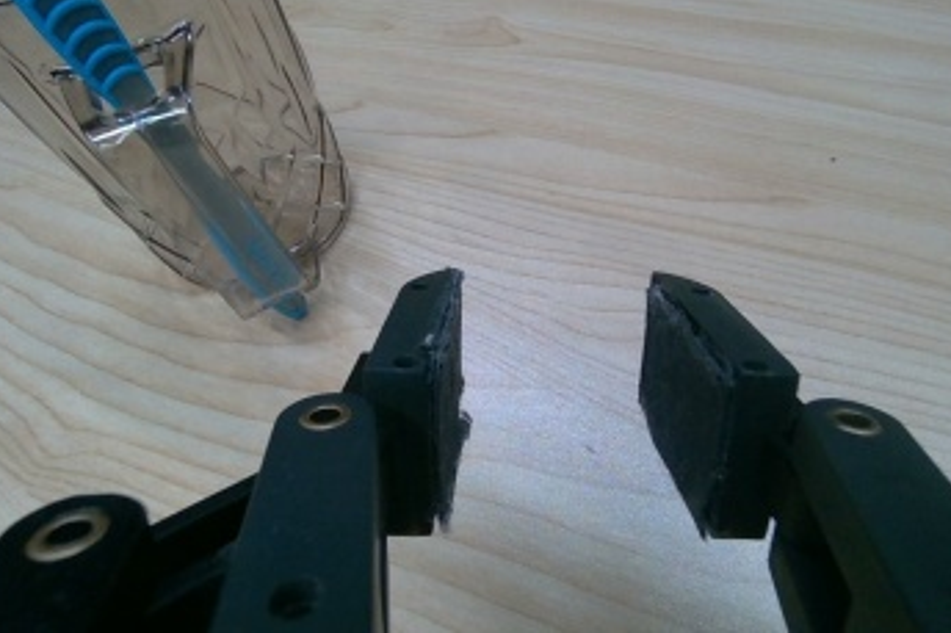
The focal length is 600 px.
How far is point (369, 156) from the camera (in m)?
0.23
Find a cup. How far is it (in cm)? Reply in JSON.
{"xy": [203, 20], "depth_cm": 13.6}
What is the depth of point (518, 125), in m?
0.23
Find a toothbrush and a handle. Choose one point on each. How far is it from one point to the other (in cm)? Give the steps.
Toothbrush: pixel (244, 250), depth ≈ 15.2 cm
Handle: pixel (109, 59), depth ≈ 12.1 cm
Gap across the image ≈ 3.9 cm
Depth gap = 15.2 - 12.1 = 3.1 cm
Distance = √(gap across the image² + depth gap²) = √(3.9² + 3.1²) = 5.0 cm
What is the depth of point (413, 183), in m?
0.22
